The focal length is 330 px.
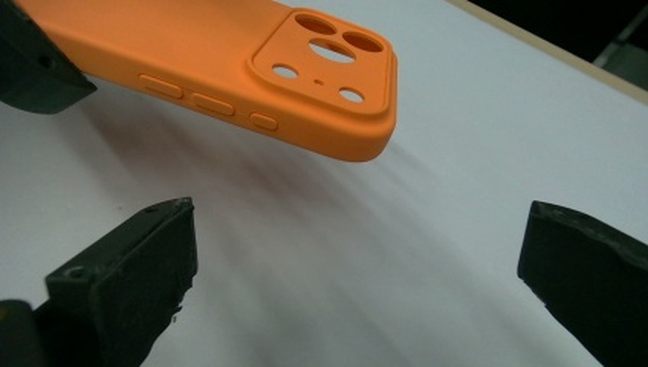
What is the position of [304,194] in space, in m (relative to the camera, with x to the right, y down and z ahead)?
(-0.009, 0.006, 0.166)

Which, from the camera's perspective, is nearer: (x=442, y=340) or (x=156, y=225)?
(x=156, y=225)

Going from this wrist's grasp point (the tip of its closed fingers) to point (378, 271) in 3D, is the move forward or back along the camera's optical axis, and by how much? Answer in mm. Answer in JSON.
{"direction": "forward", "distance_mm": 34}

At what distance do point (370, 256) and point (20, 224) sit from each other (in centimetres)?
14.6

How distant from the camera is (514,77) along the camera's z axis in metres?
0.28

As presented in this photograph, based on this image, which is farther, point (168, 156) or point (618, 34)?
point (618, 34)

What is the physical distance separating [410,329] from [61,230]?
147 mm

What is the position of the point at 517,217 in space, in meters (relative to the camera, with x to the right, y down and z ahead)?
(0.105, 0.019, 0.180)

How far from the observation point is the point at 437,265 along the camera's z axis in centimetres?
15.3

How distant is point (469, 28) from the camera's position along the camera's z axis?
32.9cm

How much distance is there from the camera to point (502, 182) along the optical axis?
195 mm

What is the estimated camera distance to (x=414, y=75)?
253 millimetres

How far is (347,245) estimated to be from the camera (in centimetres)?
15.2

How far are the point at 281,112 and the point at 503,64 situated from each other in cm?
27.2

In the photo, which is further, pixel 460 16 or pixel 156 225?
pixel 460 16

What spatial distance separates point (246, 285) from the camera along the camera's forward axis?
5.24 inches

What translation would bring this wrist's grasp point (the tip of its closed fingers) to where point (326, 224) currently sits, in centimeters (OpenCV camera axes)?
(-0.8, 1.3, 4.5)

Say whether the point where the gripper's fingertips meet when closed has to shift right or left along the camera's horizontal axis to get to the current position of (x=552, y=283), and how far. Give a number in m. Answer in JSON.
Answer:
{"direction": "right", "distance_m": 0.046}

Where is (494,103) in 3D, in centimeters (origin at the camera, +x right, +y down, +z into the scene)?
(12.8, -6.0, 24.9)

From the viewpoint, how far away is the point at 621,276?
6.4cm

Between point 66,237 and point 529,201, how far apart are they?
0.752 feet

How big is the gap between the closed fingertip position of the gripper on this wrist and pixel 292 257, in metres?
0.05

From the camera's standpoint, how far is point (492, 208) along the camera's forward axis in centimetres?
18.1

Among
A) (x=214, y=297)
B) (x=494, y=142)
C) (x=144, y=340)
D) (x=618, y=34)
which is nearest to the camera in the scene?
(x=144, y=340)

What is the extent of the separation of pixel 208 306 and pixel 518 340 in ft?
0.42

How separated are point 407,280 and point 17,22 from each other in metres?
0.16

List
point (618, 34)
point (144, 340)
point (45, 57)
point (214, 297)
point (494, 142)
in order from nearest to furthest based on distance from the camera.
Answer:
point (144, 340) → point (45, 57) → point (214, 297) → point (494, 142) → point (618, 34)
